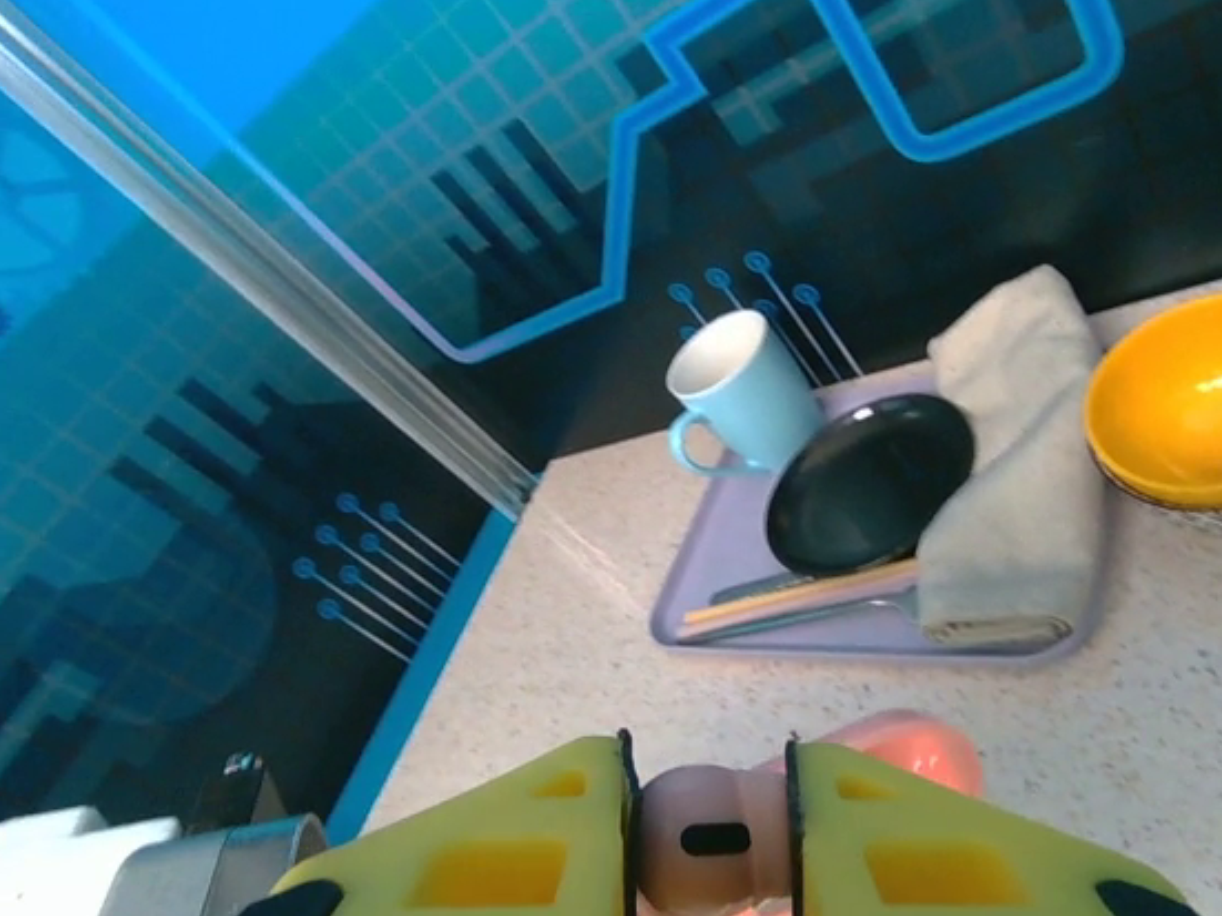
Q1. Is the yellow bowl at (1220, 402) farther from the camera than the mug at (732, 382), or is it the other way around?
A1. mug

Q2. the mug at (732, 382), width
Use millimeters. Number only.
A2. 106

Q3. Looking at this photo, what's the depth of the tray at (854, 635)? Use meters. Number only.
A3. 0.509

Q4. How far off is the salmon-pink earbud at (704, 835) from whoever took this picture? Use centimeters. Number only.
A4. 8.3

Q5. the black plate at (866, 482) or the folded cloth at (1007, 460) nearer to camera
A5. folded cloth

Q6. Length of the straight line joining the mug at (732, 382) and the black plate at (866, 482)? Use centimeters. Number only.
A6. 11.0

